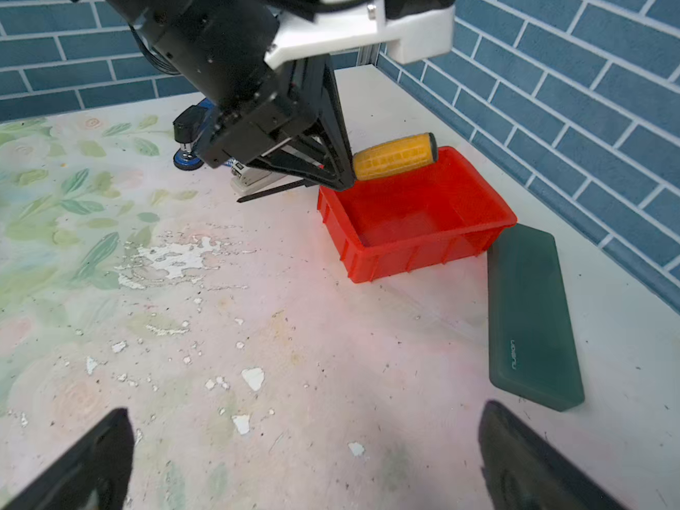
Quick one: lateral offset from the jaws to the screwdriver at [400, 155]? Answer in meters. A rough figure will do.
Right 0.08 m

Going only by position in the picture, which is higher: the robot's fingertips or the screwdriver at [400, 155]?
The screwdriver at [400, 155]

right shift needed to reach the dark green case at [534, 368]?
Yes

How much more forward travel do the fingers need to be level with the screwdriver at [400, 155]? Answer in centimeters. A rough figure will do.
18 cm

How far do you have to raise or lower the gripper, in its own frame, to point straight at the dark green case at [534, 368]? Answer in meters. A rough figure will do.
Down 0.17 m

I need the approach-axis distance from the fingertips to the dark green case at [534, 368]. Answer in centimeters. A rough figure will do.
16 cm

